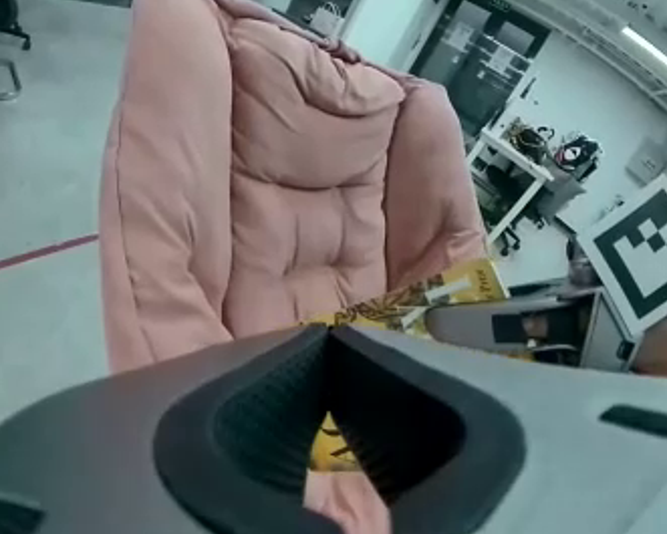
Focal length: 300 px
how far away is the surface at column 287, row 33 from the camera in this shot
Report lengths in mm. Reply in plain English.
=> Somewhere near 332 mm.
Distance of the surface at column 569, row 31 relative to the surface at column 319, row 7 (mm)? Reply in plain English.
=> About 3721 mm.
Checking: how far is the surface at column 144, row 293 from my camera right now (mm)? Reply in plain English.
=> It's about 205 mm away.
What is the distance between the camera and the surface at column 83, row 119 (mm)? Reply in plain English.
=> About 1151 mm.
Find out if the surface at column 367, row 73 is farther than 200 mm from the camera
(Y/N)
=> Y
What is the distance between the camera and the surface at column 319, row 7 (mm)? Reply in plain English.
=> Roughly 2691 mm from the viewpoint.
